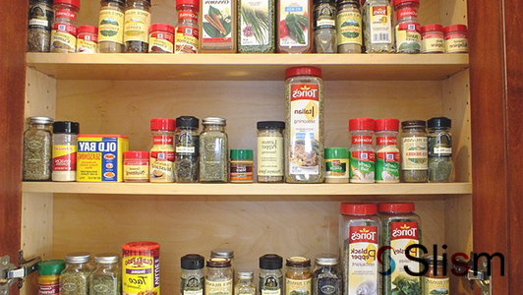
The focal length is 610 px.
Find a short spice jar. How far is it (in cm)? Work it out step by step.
Position in the image: (242, 166)
Opposite edges: (242, 149), (242, 182)
Size in pixels = 182 - 149 = 33 px
Actual size ≈ 5.6 cm
Distance from the camera = focal length * actual size / size in pixels = 610 * 5.6 / 33 = 103.5 cm
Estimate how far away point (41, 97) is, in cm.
114.9
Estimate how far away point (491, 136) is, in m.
0.996
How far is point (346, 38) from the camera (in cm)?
106.8
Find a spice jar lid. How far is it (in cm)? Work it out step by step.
Position in the image: (303, 72)
Opposite edges: (285, 73), (320, 71)
Size in pixels = sqrt((320 - 285)^2 + (73 - 71)^2) = 35 px
Actual size ≈ 6.1 cm
Distance from the camera = focal length * actual size / size in pixels = 610 * 6.1 / 35 = 106.3 cm
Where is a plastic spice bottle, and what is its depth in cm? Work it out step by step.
Position in the image: (362, 150)
Opposite edges: (362, 118), (362, 182)
Size in pixels = 182 - 118 = 64 px
Actual size ≈ 11.0 cm
Distance from the camera = focal length * actual size / size in pixels = 610 * 11.0 / 64 = 104.8 cm
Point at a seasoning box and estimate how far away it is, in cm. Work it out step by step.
Position in the image: (100, 157)
Opposite edges: (77, 177), (127, 137)
Size in pixels = sqrt((127 - 77)^2 + (177 - 137)^2) = 64 px
Actual size ≈ 11.1 cm
Distance from the camera = focal length * actual size / size in pixels = 610 * 11.1 / 64 = 105.8 cm
